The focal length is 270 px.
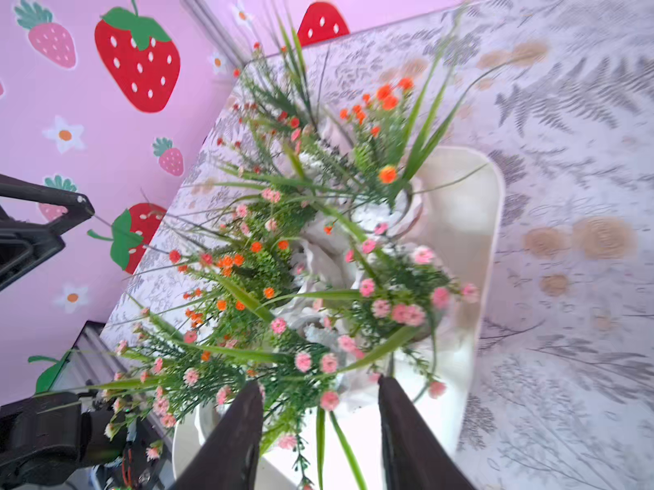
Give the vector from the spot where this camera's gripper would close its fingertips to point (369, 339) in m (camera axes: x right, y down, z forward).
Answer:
(0.028, 0.003, 0.070)

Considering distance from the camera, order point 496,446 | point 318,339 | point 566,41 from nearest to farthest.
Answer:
point 318,339 < point 496,446 < point 566,41

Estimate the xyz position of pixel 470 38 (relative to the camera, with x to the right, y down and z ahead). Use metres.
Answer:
(0.207, -0.279, 0.402)

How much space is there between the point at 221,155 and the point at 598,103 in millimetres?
612

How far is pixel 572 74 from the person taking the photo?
31.4 centimetres

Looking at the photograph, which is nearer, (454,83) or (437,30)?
(454,83)

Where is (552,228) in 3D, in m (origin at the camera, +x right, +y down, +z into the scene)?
(0.214, -0.015, 0.267)

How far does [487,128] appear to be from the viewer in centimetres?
33.7

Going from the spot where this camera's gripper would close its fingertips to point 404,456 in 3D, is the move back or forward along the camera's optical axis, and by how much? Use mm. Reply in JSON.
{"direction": "back", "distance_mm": 26}

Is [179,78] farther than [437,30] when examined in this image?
Yes

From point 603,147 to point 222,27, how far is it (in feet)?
2.646

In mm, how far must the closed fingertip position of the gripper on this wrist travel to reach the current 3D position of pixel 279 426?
99

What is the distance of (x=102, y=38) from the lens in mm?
532

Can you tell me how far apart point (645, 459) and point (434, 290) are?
19.5 centimetres

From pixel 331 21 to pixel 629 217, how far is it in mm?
588

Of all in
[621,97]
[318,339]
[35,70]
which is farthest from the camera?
[35,70]

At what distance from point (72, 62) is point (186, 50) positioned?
24.1 centimetres

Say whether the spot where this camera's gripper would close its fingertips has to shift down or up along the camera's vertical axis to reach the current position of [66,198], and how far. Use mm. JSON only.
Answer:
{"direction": "up", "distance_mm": 76}

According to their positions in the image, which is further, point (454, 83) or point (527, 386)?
point (454, 83)

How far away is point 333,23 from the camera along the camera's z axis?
0.577 meters

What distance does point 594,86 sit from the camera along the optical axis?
29.8 centimetres

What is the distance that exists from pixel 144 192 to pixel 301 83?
1.726 ft

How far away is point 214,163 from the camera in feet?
2.004

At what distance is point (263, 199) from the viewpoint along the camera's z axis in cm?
24.3

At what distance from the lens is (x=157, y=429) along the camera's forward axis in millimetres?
373

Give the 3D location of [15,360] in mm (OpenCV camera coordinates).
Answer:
(-616, 214, 527)

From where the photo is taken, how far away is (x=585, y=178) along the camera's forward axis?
271 millimetres
